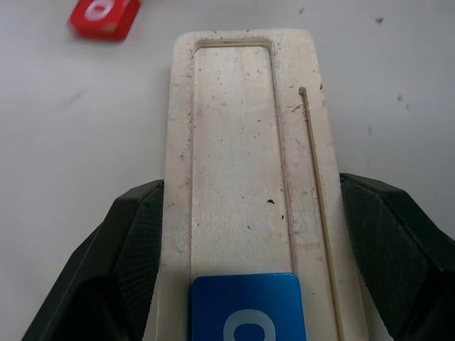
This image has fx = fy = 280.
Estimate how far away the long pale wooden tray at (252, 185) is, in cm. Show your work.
True size ≈ 6.1 cm
Opposite edges: (166, 185), (338, 185)
Size in pixels = 338 - 166 = 172 px
Depth = focal length * true size / size in pixels = 280 * 6.1 / 172 = 9.9 cm
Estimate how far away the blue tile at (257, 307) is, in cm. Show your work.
True size ≈ 3.2 cm
Opposite edges: (192, 307), (301, 307)
Size in pixels = 301 - 192 = 109 px
Depth = focal length * true size / size in pixels = 280 * 3.2 / 109 = 8.2 cm
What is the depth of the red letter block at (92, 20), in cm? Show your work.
True size ≈ 3.3 cm
Opposite edges: (69, 20), (133, 20)
Size in pixels = 133 - 69 = 64 px
Depth = focal length * true size / size in pixels = 280 * 3.3 / 64 = 14.4 cm
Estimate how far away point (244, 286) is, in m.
0.084
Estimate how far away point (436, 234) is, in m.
0.062
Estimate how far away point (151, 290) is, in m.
0.081
